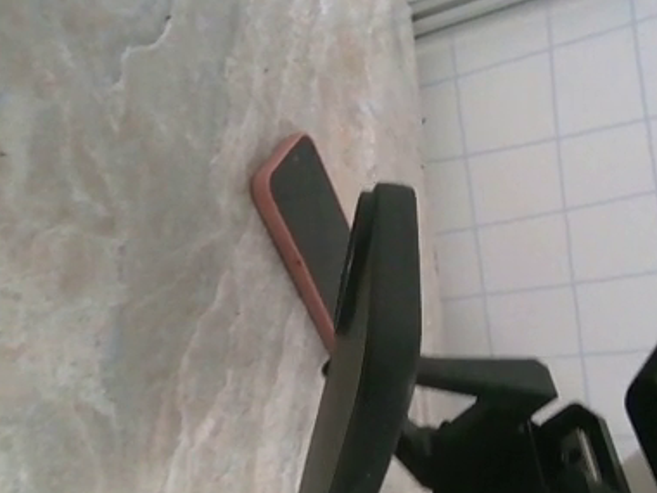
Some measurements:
The extra depth of the spot at (625, 7) over the spot at (282, 485) is 30 cm.
Measured from the camera, the spot at (633, 156) is 64 cm away.
Relative to the camera, the spot at (87, 220) sits at a depth of 28 cm.
